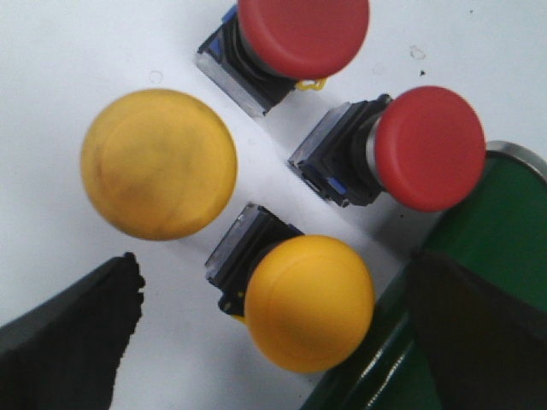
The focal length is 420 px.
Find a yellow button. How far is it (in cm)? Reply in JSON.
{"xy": [160, 160], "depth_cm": 10.3}
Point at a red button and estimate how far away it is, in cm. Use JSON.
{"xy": [306, 38], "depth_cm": 11.4}
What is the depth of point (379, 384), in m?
0.131
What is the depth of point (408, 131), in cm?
12.4
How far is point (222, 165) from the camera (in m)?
0.108
